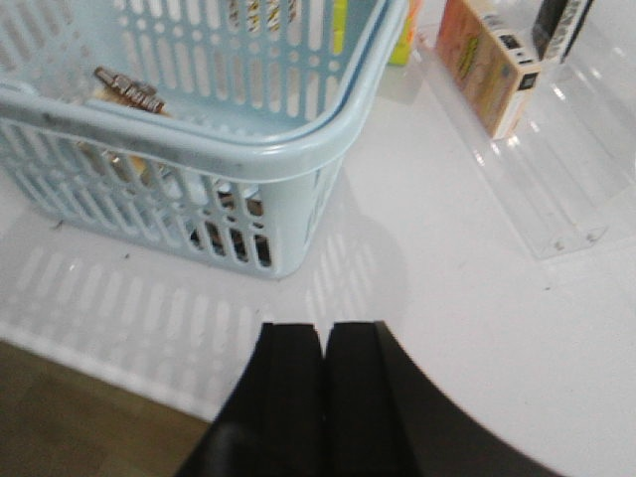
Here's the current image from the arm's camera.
How much distance separates the camera from the spot at 368,427?
A. 8.1cm
B. 3.8cm
C. 1.8cm
Answer:
A.
How far back from the lens is the spot at 430,267?
A. 21.2cm
B. 30.0cm
C. 42.4cm
Answer:
C.
Say the depth of the spot at 357,184.
A. 24.1cm
B. 47.8cm
C. 94.6cm
Answer:
B.
Let me know the depth of the spot at 560,236.
A. 73.7cm
B. 44.4cm
C. 122.3cm
Answer:
B.
Which is closer to where the photo was taken from, the spot at 500,86 or the spot at 168,291?
A. the spot at 500,86
B. the spot at 168,291
Answer:
B.
Say the depth of the spot at 556,63.
A. 46.5cm
B. 87.5cm
C. 164.4cm
Answer:
A.
Please determine how far apart the spot at 500,86 and the spot at 556,63 are.
A. 5.6cm
B. 2.7cm
Answer:
A.
